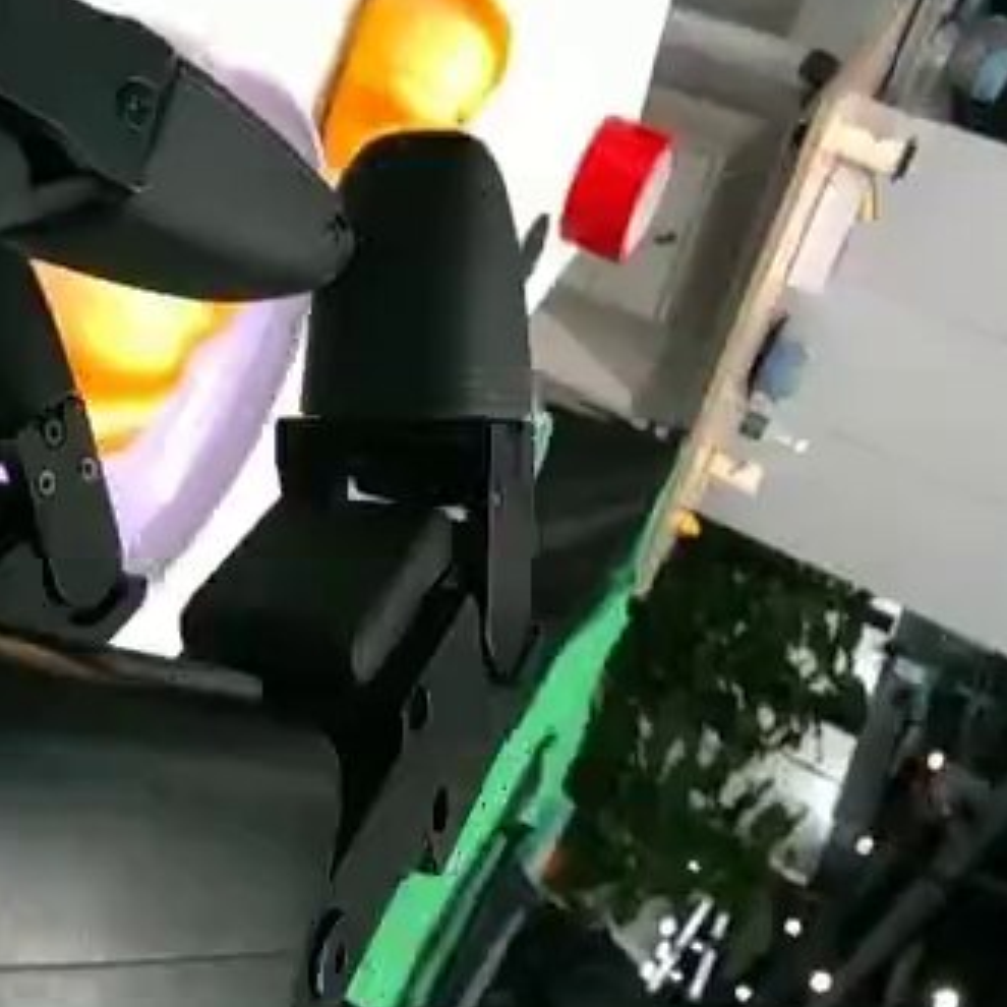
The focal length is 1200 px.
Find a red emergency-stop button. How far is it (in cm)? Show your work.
Location: (617, 190)
Opposite edges: (585, 252), (644, 125)
Size in the image = sqrt((644 - 585)^2 + (252 - 125)^2) = 140 px
Real size ≈ 9.4 cm
Distance = focal length * real size / size in the image = 1200 * 9.4 / 140 = 80.6 cm
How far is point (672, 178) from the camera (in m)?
2.17
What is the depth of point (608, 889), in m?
4.64
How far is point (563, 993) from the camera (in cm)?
336.4
